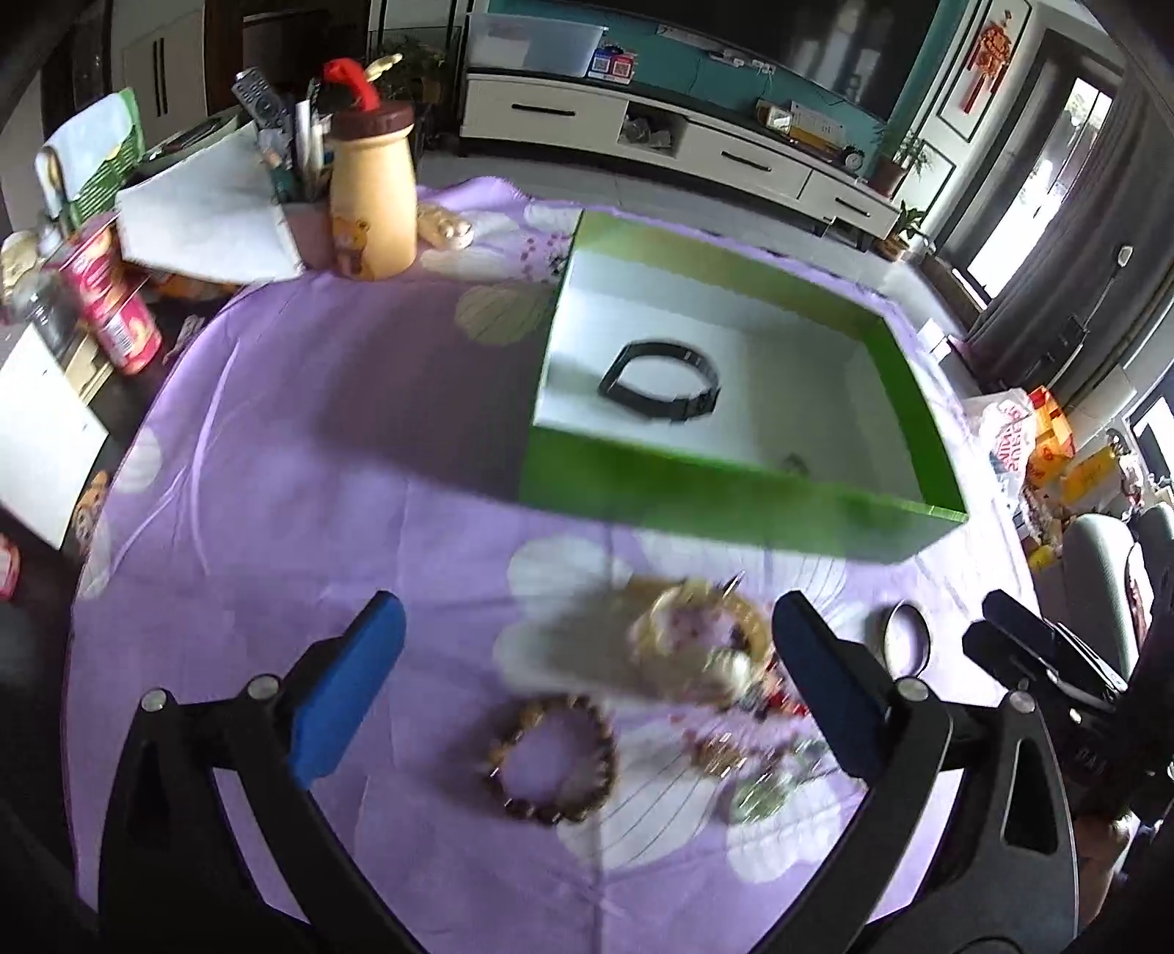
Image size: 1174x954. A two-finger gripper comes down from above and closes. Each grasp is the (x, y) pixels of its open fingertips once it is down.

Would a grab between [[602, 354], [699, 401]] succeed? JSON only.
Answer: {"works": false, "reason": "finger_hits_object"}

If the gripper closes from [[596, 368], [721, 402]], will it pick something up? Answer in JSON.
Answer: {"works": true}

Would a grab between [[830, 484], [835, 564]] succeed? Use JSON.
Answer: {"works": true}

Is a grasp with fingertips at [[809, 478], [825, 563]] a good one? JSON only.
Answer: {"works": true}

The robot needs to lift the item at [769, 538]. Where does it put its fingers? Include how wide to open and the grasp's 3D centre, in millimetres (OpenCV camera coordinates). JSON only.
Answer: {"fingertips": [[748, 556], [761, 466]], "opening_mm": 55, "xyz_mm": [85, 22, 214]}

